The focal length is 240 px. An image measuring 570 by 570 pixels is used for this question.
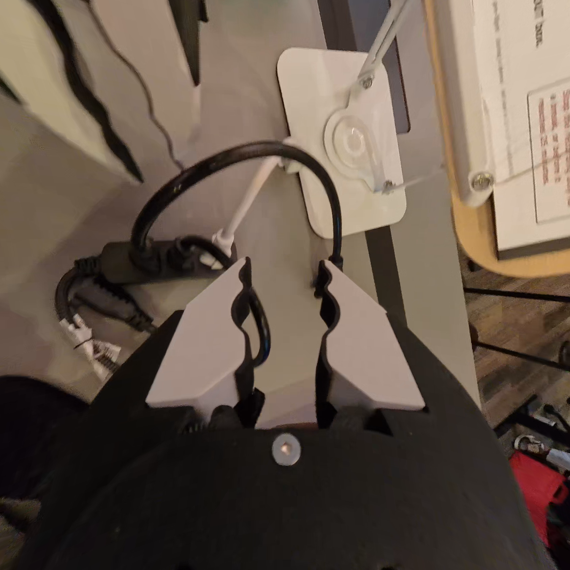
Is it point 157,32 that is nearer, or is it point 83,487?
point 83,487

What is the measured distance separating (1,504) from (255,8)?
54.1 cm

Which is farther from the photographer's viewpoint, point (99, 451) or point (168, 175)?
point (168, 175)

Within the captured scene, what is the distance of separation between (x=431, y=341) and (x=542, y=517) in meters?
2.347

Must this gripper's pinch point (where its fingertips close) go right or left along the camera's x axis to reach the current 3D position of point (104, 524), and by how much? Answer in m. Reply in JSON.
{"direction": "left", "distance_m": 0.031}

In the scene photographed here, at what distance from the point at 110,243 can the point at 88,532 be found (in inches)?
8.82

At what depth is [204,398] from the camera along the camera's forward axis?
0.063 m

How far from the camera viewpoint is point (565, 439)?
5.143ft

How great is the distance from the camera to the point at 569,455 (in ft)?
5.614

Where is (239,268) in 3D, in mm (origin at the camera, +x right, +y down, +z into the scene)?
(-23, -8, 120)

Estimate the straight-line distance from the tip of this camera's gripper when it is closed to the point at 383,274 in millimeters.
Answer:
252

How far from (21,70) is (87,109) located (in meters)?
0.021

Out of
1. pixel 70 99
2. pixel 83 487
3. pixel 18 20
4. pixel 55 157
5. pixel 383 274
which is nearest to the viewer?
pixel 83 487

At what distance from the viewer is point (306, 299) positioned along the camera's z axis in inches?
12.39

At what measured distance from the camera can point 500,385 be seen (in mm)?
1761

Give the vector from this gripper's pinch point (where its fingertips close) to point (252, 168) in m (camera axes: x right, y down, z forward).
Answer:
(-0.039, -0.121, 0.125)

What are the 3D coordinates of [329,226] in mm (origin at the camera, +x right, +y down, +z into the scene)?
(59, -78, 316)

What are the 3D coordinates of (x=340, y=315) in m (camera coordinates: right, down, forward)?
(0.021, 0.012, 0.091)

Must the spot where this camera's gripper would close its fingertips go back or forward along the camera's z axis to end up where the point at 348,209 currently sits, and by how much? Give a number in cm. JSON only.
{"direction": "forward", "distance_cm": 17.2}

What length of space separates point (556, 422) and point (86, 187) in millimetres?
3323

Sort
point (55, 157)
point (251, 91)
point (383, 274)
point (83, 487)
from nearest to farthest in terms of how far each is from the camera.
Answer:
1. point (83, 487)
2. point (55, 157)
3. point (251, 91)
4. point (383, 274)

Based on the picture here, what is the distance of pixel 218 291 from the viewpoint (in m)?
0.103

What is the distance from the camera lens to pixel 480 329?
1.625 meters

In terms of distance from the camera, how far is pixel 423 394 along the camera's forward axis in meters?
0.064

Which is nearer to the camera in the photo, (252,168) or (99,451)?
(99,451)

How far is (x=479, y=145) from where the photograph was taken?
0.498 ft

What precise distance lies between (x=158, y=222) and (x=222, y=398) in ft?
0.766
